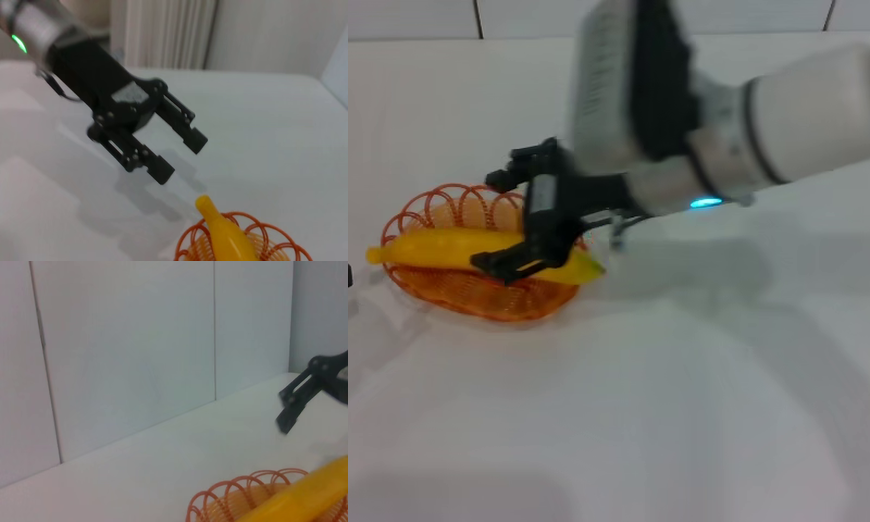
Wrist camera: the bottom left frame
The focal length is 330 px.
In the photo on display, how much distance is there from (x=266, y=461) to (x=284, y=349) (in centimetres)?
58.1

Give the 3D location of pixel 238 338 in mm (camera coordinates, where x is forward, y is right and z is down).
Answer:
(808, 166, -132)

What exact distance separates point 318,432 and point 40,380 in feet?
1.520

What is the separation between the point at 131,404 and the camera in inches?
23.53

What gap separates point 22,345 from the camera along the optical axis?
0.445m

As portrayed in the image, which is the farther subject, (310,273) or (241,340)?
(310,273)

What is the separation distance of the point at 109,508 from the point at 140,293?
1.163ft

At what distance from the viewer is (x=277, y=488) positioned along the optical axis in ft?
1.182

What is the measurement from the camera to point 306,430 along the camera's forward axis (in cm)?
59.4

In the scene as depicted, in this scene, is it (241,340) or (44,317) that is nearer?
(44,317)

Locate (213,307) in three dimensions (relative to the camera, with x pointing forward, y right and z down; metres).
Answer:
(0.719, 0.092, -0.184)

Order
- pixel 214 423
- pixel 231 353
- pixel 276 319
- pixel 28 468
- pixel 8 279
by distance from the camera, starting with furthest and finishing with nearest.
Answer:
1. pixel 276 319
2. pixel 231 353
3. pixel 214 423
4. pixel 28 468
5. pixel 8 279

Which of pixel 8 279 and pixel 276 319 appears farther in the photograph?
pixel 276 319

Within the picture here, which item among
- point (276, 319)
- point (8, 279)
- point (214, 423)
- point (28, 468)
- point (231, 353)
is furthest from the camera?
point (276, 319)

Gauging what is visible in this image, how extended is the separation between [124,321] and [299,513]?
0.394 metres

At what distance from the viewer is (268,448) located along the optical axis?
0.535 meters

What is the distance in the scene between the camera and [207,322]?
714 millimetres

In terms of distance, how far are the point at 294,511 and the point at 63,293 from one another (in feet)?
1.317

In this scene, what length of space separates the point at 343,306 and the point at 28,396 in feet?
2.720

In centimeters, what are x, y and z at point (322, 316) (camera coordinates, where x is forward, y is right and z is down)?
(94.5, 42.8, -21.6)

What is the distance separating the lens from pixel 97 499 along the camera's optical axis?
0.423 metres

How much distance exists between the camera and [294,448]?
530 millimetres

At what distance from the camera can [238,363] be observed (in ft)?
2.702
